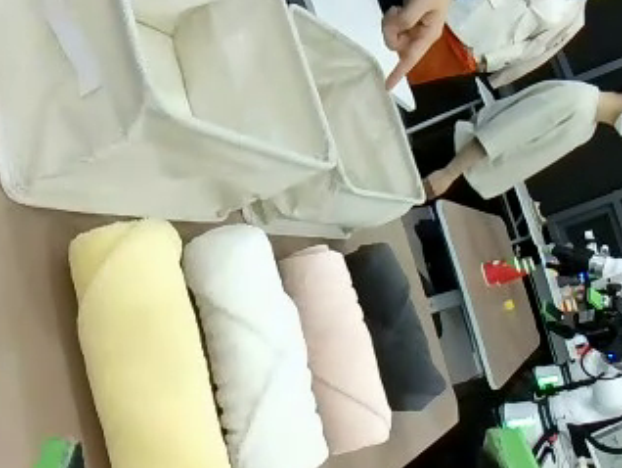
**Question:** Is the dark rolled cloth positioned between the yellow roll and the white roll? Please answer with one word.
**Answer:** No

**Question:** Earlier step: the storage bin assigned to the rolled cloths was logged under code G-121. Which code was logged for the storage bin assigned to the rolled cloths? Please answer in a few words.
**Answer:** Code G-121

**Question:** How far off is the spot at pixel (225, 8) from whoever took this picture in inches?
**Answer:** About 26.7 in.

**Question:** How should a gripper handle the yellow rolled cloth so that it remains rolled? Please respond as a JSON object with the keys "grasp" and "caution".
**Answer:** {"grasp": "Close gently across the middle of the roll, holding all layers together", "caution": "Avoid pulling on the loose outer edge, as the roll could come undone"}

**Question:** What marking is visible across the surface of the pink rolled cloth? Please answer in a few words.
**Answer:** A diagonal fold line

